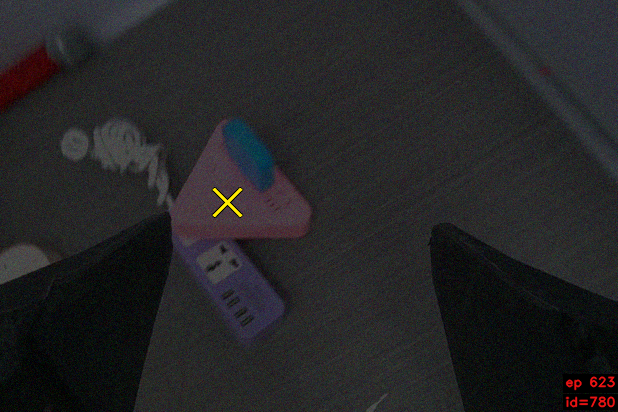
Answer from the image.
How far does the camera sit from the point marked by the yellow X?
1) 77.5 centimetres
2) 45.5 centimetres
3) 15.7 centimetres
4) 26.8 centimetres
2) 45.5 centimetres
